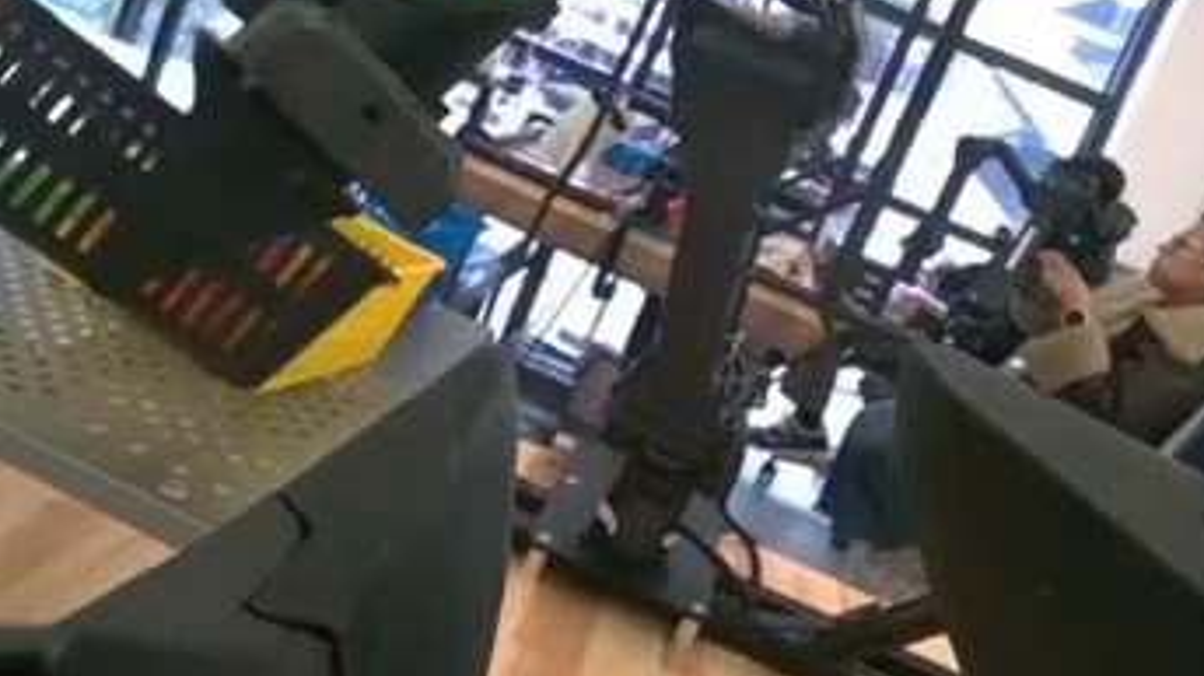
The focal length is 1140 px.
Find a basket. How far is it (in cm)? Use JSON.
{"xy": [1, 106], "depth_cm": 29.3}
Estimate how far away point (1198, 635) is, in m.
0.062
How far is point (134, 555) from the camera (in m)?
0.582
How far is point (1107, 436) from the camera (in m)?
0.084
